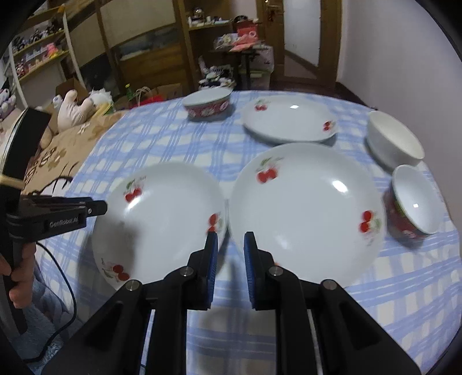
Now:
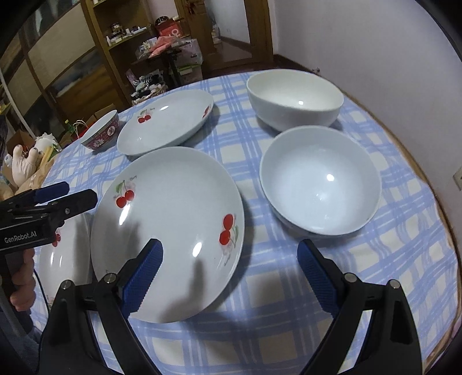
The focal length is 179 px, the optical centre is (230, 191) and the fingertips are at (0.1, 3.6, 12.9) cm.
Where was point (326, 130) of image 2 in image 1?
[421, 174]
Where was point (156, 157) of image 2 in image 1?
[307, 150]
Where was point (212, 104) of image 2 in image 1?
[333, 120]
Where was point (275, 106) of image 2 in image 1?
[392, 145]
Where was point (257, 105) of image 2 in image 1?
[377, 138]
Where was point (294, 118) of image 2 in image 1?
[398, 157]
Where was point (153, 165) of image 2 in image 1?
[302, 155]
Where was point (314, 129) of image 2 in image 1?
[415, 170]
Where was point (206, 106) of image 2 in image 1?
[327, 121]
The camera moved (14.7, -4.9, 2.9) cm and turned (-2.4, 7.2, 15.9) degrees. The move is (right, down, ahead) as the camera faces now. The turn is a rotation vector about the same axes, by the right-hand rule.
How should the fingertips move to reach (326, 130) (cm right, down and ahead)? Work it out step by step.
Same point in image 1: (421, 174)
Lens distortion: too large to triangulate
Estimated depth ~ 15.2 cm
Right of the camera ~ 9.6 cm
Down from the camera ~ -6.1 cm
From the fingertips = (right, down, depth) - fingertips = (9.6, -6.1, 15.2) - (0.1, 3.6, 12.9) = (9.5, -9.7, 2.3) cm
If I closed now, would that point be between the fingertips? no
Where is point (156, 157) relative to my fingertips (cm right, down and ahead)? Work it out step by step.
Same point in image 1: (307, 150)
Lens distortion: too large to triangulate
Estimated depth ~ 20.1 cm
Right of the camera ~ -8.9 cm
Down from the camera ~ -4.1 cm
From the fingertips = (right, down, depth) - fingertips = (-8.9, -4.1, 20.1) - (0.1, 3.6, 12.9) = (-9.0, -7.7, 7.2) cm
If I closed now, would that point be between the fingertips? no
